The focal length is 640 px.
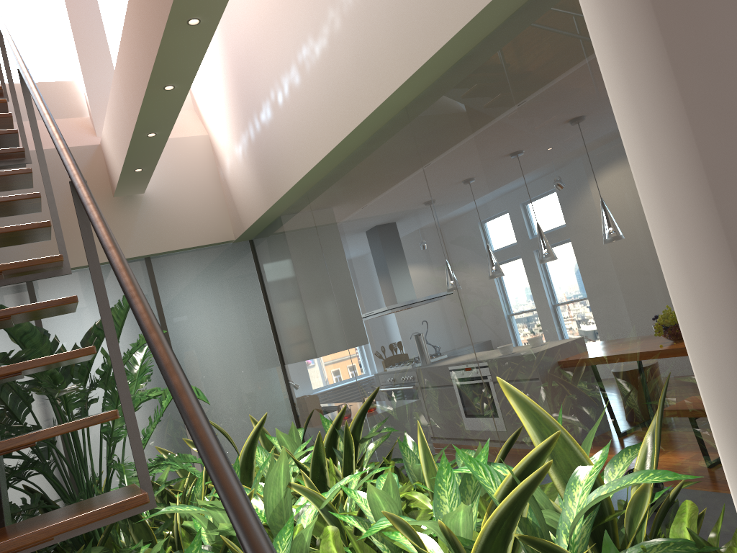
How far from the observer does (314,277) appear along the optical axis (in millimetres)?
3965

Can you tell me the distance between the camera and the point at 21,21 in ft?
18.6

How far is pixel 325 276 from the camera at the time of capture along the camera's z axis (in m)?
3.81

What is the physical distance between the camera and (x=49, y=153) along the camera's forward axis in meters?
4.25

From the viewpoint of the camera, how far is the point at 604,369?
2.08m

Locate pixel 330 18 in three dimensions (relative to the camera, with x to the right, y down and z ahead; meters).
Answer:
(-0.17, -1.16, 2.88)

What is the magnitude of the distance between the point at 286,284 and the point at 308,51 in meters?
1.73

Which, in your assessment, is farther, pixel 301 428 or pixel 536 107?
pixel 301 428

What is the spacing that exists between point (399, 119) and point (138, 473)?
6.45ft

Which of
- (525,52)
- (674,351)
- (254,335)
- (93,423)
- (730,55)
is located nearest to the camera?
(730,55)

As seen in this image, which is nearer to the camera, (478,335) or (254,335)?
(478,335)

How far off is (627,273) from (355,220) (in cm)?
168

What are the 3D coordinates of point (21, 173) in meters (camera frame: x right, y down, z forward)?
(-1.37, -0.41, 2.52)

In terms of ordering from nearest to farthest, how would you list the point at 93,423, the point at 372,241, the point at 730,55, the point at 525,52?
the point at 730,55, the point at 93,423, the point at 525,52, the point at 372,241

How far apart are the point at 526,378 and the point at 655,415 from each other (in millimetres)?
671

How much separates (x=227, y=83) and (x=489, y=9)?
2564 millimetres

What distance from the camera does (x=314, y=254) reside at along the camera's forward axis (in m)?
3.90

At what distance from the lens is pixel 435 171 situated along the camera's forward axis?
2.67 metres

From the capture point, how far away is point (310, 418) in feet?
14.3

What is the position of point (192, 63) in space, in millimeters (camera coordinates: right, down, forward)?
(-774, -939, 2809)

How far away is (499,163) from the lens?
7.63 feet

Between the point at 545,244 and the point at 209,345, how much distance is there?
3000 mm
